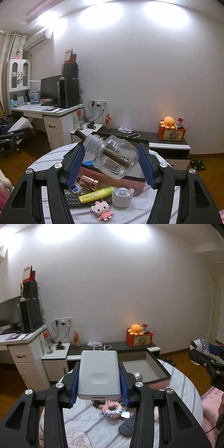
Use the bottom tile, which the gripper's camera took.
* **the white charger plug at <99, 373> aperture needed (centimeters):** 3.8
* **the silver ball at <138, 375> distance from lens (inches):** 12.9
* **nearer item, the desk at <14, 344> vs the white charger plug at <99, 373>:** white charger plug
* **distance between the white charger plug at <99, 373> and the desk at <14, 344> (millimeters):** 1108
